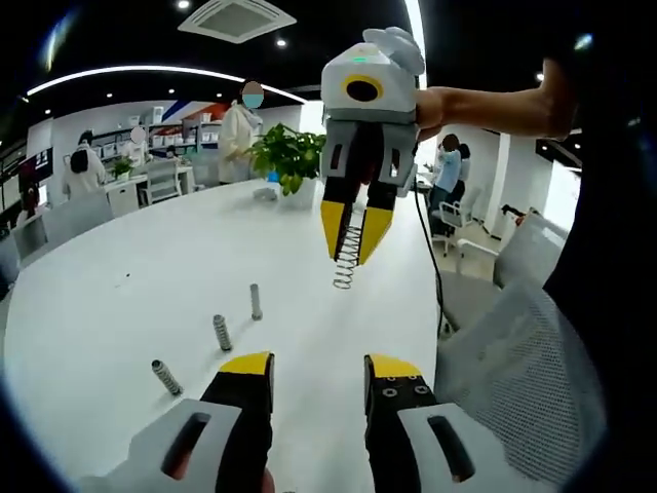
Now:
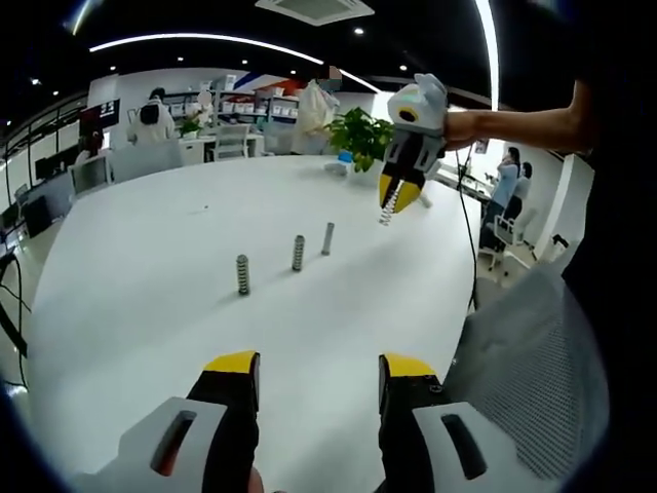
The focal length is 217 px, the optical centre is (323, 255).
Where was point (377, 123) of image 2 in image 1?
[301, 138]
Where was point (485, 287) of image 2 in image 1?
[447, 282]
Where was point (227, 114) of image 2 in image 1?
[158, 148]
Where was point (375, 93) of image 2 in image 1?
[301, 104]
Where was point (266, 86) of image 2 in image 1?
[193, 114]
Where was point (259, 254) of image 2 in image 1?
[184, 335]
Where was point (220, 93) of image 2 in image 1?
[149, 128]
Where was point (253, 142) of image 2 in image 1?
[184, 175]
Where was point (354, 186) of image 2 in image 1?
[286, 211]
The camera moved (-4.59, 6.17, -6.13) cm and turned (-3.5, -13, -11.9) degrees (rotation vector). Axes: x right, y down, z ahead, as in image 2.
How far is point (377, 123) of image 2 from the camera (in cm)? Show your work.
Match in image 1: (301, 138)
Lens distortion: too large to triangulate
Depth: about 73.0 cm
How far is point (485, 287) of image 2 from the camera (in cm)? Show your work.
Match in image 1: (447, 282)
Lens distortion: too large to triangulate
Depth: about 87.1 cm
